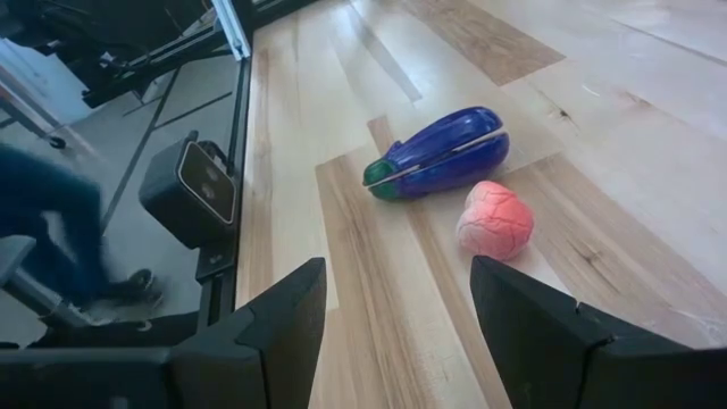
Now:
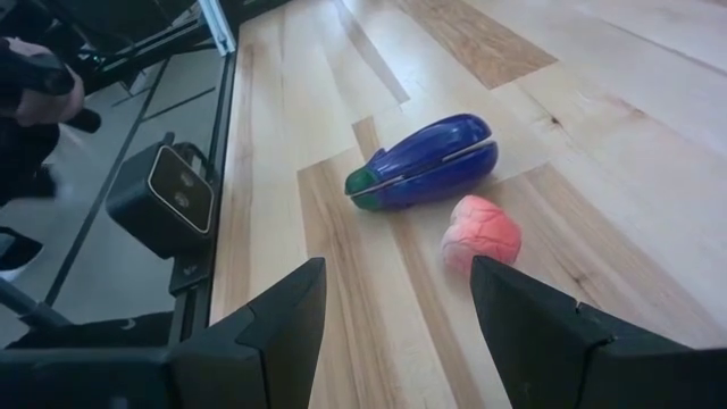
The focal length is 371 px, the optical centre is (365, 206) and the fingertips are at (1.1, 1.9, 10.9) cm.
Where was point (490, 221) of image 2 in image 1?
[504, 203]
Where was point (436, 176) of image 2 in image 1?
[450, 165]
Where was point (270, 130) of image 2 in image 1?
[287, 129]
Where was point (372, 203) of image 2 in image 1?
[389, 193]
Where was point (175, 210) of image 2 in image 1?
[203, 201]
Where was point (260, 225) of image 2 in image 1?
[281, 216]
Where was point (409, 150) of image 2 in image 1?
[424, 141]
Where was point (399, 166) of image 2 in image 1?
[414, 157]
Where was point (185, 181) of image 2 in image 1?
[210, 175]
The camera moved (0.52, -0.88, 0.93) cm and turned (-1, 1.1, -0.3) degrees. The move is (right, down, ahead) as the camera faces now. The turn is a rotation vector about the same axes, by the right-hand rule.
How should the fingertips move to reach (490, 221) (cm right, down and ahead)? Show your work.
Same point in image 1: (504, 203)
Lens distortion: small
Corrected for the turn = (504, 203) rotated by (1, -1.1, 0.3) degrees = (496, 197)
Disparity in y = 197 - 221 = -24 px
Pixels from centre = 197 - 206 = -9 px
Depth = (focal length × move down - pixels from centre × move ahead) / disparity = (371 × (-0.88) - (-9) × 0.93) / (-24) = (-326.48 - (-8.37)) / (-24) = -318.11 / (-24) = 13.3 cm
Right of the camera = (x - centre x) × depth / focal length = (490 - 365) × 13.3 / 371 = 4.5 cm
Down from the camera = (y - centre y) × depth / focal length = (221 - 206) × 13.3 / 371 = 0.5 cm
From the fingertips = (right, down, depth) - fingertips = (4.5, 0.5, 13.3) - (1.1, 1.9, 10.9) = (3.4, -1.4, 2.4) cm
Would closing now pinch that exact spot? no
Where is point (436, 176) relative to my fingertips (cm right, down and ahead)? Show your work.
Same point in image 1: (450, 165)
Lens distortion: small
Corrected for the turn = (450, 165) rotated by (1, -1.1, 0.3) degrees = (443, 159)
Disparity in y = 159 - 176 = -17 px
Pixels from centre = 159 - 206 = -47 px
Depth = (focal length × move down - pixels from centre × move ahead) / disparity = (371 × (-0.88) - (-47) × 0.93) / (-17) = (-326.48 - (-43.71)) / (-17) = -282.77 / (-17) = 16.6 cm
Right of the camera = (x - centre x) × depth / focal length = (436 - 365) × 16.6 / 371 = 3.2 cm
Down from the camera = (y - centre y) × depth / focal length = (176 - 206) × 16.6 / 371 = -1.3 cm
From the fingertips = (right, down, depth) - fingertips = (3.2, -1.3, 16.6) - (1.1, 1.9, 10.9) = (2.1, -3.2, 5.7) cm
Would closing now pinch that exact spot? no
